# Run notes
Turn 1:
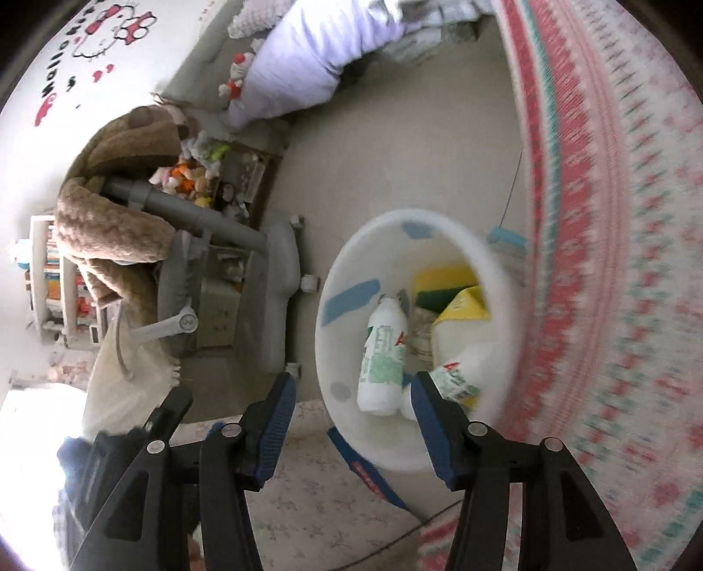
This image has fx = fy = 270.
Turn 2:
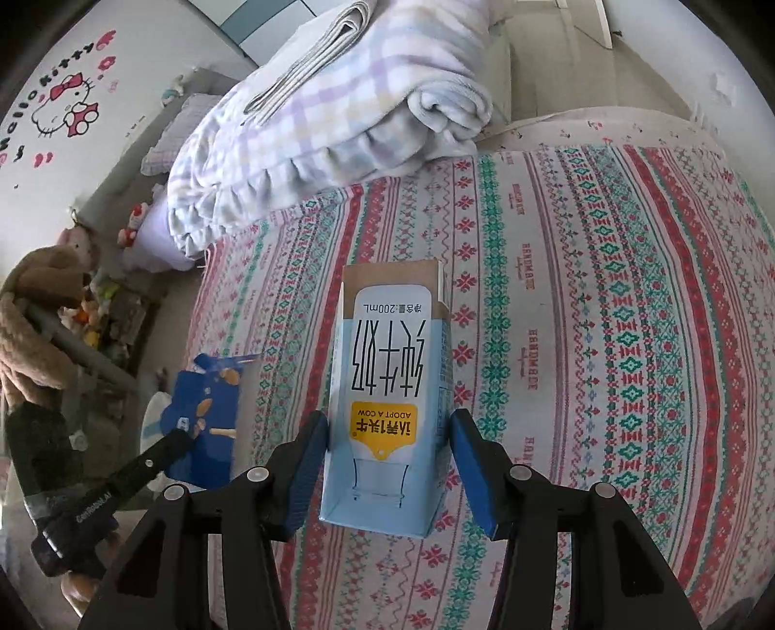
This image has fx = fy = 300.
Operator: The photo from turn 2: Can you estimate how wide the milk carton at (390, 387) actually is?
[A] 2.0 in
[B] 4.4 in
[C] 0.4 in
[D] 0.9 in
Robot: A
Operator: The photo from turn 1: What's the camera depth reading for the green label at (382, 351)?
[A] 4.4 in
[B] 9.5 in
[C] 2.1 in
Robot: B
